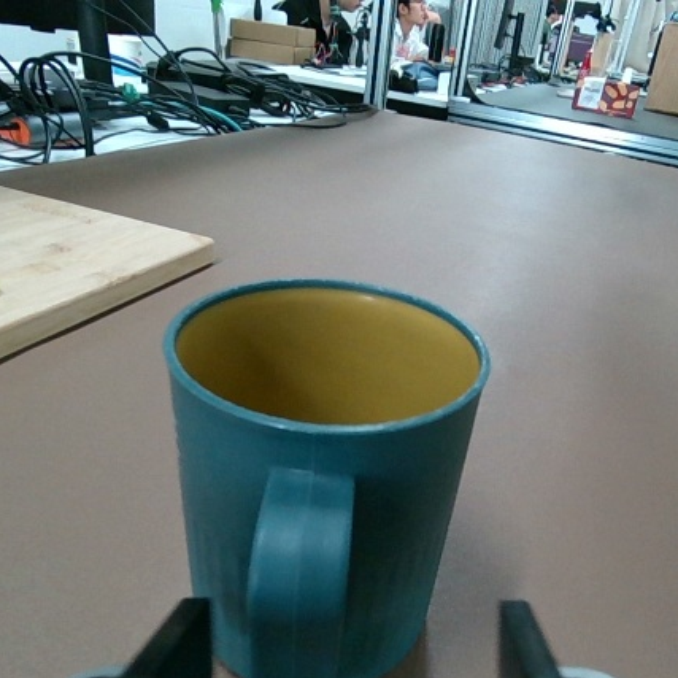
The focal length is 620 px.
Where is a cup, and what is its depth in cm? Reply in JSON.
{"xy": [359, 461], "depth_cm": 12.8}
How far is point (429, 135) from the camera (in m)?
1.122
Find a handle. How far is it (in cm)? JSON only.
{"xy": [297, 602], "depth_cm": 11.3}
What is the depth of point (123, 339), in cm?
33.4
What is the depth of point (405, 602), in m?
0.165
